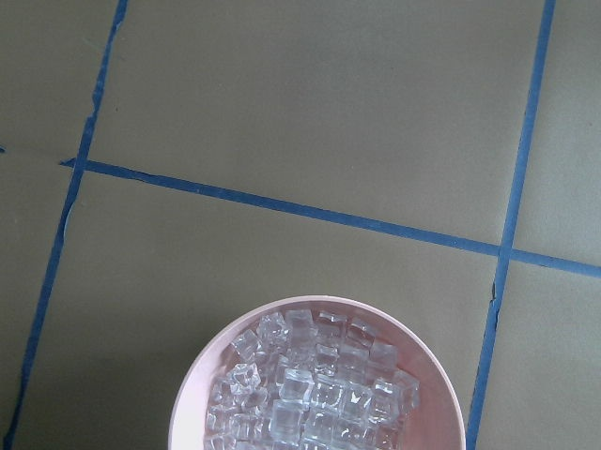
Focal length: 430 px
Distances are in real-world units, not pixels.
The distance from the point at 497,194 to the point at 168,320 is 325 mm.
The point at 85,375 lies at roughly 396 mm from the camera.
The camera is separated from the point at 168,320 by 399 mm.
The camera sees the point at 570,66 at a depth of 412 mm.
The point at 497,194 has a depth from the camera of 404 mm.
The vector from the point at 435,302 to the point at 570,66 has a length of 260 mm.
